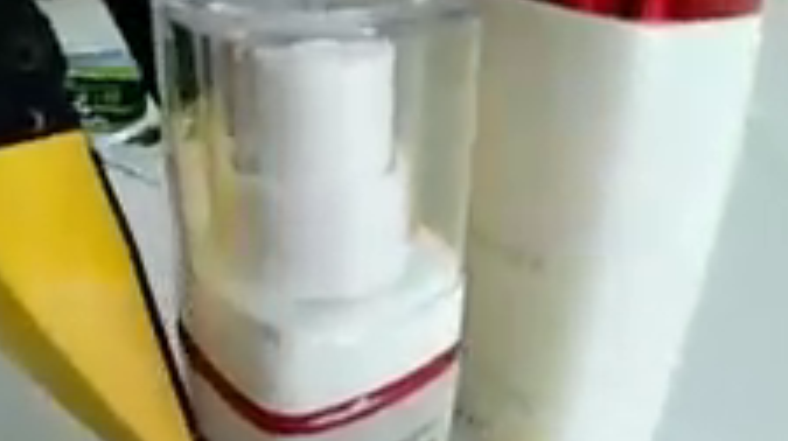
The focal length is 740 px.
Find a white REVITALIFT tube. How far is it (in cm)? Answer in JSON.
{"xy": [313, 78], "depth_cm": 6.3}
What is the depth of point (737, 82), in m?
0.08
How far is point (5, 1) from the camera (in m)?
0.09
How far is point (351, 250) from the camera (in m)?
0.07
